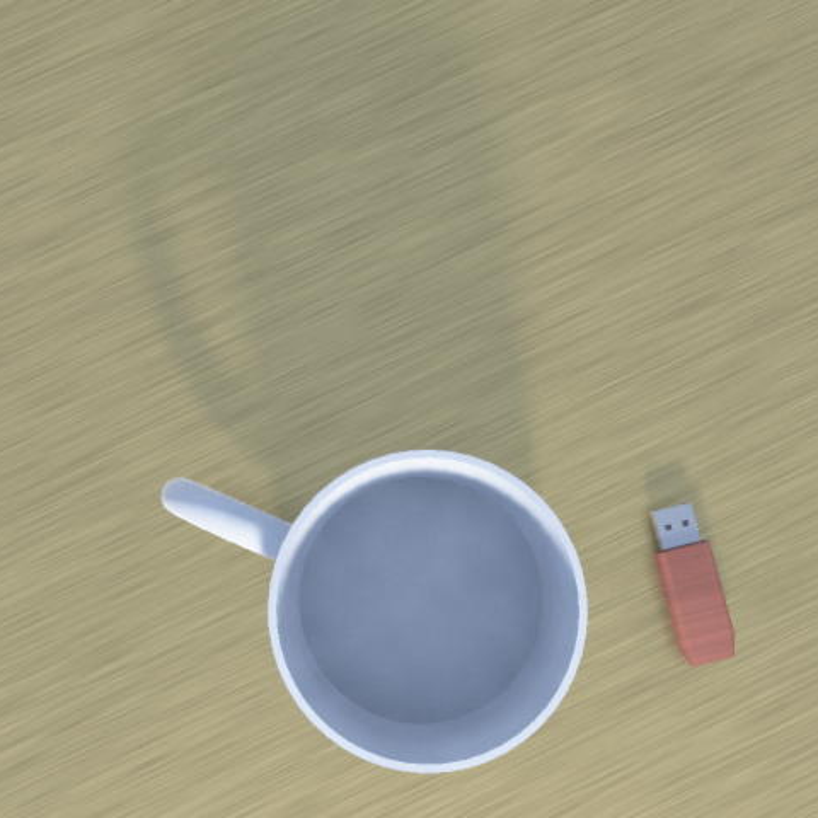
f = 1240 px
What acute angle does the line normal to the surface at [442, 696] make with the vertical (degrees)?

approx. 0 degrees

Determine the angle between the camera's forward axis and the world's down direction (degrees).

approx. 7 degrees

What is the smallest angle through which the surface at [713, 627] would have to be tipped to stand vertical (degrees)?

approx. 90 degrees

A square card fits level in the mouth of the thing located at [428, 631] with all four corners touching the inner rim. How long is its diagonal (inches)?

approx. 3.0 inches

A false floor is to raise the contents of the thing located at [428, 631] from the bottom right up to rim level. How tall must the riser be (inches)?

approx. 2.6 inches

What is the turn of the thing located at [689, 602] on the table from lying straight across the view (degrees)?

approx. 76 degrees

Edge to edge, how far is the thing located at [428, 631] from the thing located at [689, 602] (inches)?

approx. 1.3 inches

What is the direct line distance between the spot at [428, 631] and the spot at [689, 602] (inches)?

approx. 3.1 inches

